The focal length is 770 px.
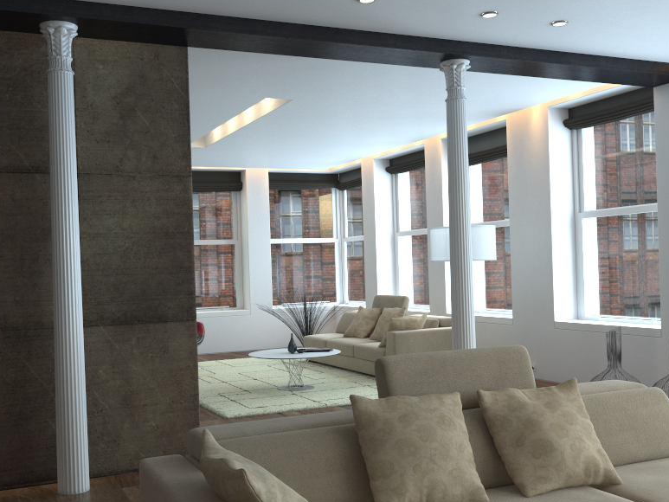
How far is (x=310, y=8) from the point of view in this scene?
494 cm

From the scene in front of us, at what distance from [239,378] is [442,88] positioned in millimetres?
4221

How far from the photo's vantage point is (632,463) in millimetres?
3599

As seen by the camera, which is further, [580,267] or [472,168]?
[472,168]

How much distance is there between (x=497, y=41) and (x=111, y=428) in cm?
396

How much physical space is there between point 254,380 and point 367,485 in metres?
6.23

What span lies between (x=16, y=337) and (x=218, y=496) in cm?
280

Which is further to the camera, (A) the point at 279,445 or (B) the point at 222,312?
(B) the point at 222,312

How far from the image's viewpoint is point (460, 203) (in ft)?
19.5

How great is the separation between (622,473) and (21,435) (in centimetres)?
353

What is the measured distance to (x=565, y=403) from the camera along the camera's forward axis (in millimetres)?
3407

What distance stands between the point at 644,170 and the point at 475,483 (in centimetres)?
567

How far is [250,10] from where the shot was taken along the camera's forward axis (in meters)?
4.93

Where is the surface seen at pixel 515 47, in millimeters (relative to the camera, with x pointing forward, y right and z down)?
(6047, 1394, -1574)

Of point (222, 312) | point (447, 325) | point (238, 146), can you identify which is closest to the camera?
point (447, 325)

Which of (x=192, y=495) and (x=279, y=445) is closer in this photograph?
(x=192, y=495)

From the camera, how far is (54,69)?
4.65 meters

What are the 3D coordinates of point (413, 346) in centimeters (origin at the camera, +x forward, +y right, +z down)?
(870, 89, 108)

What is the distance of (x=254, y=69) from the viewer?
6.38 meters

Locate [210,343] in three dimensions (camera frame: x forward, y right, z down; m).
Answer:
(12.30, -2.00, 1.49)

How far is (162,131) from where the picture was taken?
523cm

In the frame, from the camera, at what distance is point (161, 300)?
17.0ft

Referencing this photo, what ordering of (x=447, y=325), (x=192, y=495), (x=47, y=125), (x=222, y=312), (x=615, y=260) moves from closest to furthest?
1. (x=192, y=495)
2. (x=47, y=125)
3. (x=615, y=260)
4. (x=447, y=325)
5. (x=222, y=312)
